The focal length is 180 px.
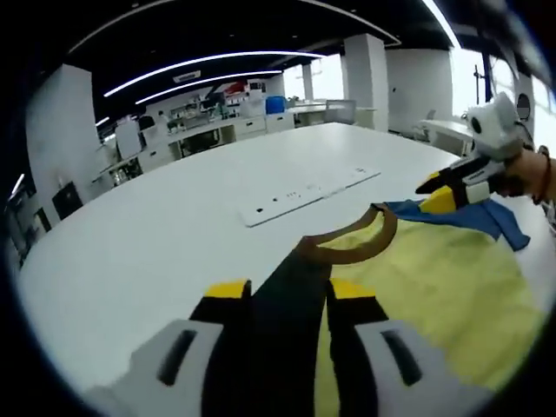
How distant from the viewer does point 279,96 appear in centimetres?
218.0

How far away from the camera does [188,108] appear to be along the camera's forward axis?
4.689 meters

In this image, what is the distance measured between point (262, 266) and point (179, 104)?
6936 millimetres

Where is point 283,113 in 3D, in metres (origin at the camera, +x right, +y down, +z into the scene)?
(-0.034, -1.161, 2.149)

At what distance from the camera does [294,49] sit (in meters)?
4.068

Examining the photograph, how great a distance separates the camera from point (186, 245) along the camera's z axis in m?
0.227

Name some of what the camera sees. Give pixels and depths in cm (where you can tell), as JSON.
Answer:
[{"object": "blue sleeve", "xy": [487, 217]}, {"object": "flat white template", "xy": [307, 195], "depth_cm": 30.5}, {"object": "white tabletop", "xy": [175, 226], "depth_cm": 26.9}, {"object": "garment", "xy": [433, 286], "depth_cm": 12.4}]

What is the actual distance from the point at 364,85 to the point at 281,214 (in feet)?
14.526

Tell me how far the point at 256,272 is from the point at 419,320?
16.9 cm

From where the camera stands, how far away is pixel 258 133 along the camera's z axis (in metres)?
2.108

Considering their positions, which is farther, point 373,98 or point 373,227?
point 373,98

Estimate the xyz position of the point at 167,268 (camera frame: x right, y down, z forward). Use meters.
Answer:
(-0.155, 0.083, 0.191)

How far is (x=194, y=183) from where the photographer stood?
16.34 inches

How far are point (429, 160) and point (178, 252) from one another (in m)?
0.642

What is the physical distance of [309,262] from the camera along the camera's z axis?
0.597ft

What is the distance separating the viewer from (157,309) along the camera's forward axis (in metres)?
0.138

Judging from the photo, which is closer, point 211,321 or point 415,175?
point 211,321

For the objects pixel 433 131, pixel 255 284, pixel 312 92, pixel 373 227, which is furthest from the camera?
pixel 312 92
